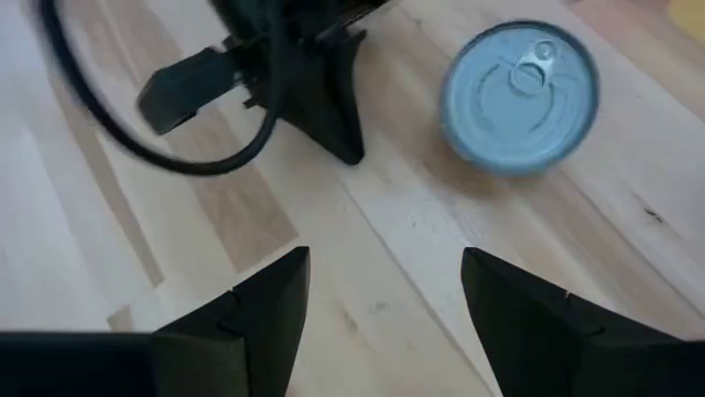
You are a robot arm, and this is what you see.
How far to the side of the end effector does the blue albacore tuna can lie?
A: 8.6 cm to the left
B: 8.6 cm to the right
B
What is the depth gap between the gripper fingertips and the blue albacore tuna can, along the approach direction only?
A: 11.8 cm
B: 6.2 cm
A
